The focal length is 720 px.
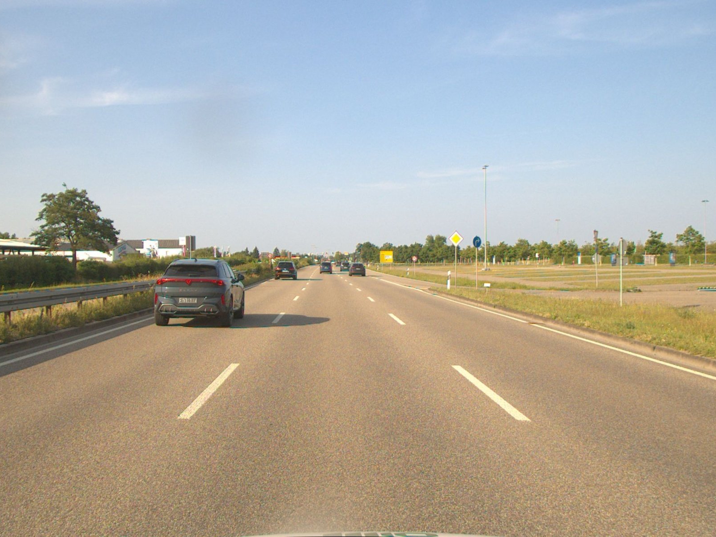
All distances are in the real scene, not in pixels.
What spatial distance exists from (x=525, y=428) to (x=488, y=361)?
499 centimetres

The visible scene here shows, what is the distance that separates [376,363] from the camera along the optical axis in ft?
37.1

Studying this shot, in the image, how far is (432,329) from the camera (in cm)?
1722

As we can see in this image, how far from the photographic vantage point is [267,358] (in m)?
11.7

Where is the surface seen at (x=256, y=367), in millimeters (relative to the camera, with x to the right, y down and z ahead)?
(-1501, 1391, 10662)

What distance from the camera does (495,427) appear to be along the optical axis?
675 centimetres

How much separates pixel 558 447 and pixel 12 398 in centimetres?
583

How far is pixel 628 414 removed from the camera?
7.62 meters

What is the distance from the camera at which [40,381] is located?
362 inches

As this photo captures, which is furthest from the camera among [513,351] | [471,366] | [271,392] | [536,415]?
[513,351]

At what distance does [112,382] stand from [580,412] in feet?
18.8

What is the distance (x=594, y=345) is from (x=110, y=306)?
12179 mm

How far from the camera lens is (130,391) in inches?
338

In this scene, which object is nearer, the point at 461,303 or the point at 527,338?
the point at 527,338

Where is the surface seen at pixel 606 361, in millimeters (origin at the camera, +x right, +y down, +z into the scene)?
(4024, 1438, 11800)

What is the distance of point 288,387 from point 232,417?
1.86 meters

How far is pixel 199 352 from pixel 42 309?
5.43 meters

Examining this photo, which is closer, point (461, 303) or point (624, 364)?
point (624, 364)

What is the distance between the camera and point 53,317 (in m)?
15.2

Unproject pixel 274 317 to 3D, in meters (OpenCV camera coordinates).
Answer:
(-2.35, 1.32, 20.43)

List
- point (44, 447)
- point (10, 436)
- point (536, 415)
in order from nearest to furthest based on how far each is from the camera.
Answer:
point (44, 447) → point (10, 436) → point (536, 415)

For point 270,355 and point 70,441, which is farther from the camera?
point 270,355

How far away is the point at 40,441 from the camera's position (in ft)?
19.9
